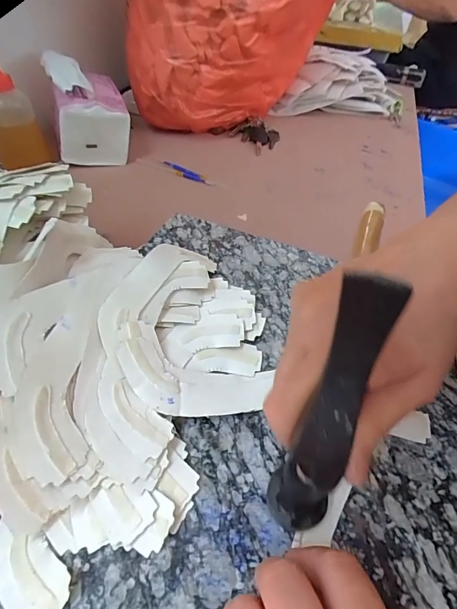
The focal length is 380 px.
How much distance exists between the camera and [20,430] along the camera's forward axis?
194 mm

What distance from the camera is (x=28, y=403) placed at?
19.8 centimetres

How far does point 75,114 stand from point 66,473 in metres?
0.457

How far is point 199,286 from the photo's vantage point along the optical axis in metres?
0.315

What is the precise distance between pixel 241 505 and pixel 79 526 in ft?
0.299

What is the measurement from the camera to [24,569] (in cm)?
19.2

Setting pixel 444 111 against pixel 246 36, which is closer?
pixel 246 36

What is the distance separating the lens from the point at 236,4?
0.486 meters

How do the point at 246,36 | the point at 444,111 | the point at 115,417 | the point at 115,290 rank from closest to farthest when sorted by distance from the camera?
the point at 115,417
the point at 115,290
the point at 246,36
the point at 444,111

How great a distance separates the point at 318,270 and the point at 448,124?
1.335 meters

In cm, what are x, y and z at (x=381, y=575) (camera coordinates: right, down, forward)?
(8.3, 14.7, 20.4)

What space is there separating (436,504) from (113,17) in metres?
0.802

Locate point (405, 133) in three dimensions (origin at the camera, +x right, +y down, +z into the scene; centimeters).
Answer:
(34.2, -33.2, 72.8)

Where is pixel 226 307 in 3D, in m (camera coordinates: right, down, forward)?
(-0.002, 0.002, 0.314)

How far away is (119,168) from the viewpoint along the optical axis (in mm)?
558

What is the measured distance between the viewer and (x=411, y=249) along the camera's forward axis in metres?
0.199

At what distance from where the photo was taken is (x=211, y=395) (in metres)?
0.259

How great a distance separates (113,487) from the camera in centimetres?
21.2

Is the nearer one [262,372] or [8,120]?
[262,372]

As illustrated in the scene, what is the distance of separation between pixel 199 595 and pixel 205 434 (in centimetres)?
8.6

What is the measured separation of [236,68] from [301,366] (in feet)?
1.757

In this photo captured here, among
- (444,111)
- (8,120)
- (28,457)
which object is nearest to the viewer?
(28,457)
